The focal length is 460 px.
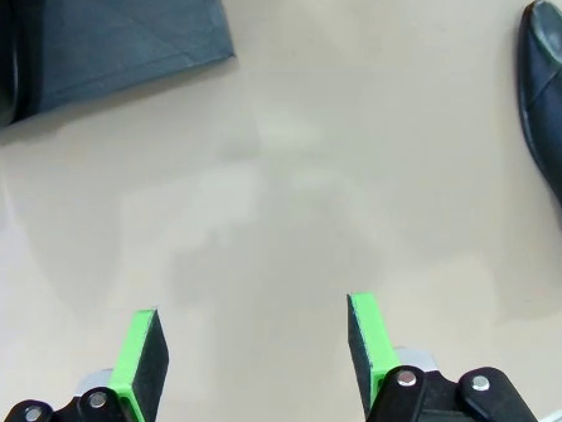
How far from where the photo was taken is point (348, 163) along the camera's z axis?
35.6 centimetres

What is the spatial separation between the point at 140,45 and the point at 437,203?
257 millimetres

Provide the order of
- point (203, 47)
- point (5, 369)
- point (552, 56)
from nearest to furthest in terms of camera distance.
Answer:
point (203, 47)
point (552, 56)
point (5, 369)

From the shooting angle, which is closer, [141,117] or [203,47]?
[203,47]

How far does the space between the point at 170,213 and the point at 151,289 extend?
0.207ft

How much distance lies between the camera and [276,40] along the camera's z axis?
351 millimetres

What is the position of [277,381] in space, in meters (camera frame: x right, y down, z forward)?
(-0.001, 0.140, 0.360)

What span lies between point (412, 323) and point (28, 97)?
0.342 m

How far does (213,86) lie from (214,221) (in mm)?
106

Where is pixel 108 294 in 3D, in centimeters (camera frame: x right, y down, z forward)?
(-13.9, 6.9, 35.2)

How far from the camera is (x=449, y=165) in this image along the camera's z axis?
360 mm

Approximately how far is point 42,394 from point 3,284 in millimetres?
107

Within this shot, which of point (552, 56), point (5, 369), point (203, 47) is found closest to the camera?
point (203, 47)

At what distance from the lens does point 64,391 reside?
0.352m

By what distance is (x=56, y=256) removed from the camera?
34.9cm

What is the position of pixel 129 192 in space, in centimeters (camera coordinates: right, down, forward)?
(-12.0, -1.5, 35.0)

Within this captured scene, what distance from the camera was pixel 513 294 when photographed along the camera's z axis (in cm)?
36.7

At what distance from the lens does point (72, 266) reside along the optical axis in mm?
350

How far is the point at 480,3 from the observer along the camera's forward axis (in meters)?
0.357

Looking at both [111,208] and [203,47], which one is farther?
[111,208]

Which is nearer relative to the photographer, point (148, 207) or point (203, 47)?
point (203, 47)

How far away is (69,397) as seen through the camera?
35.3cm

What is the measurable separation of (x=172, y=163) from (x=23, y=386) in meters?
0.248
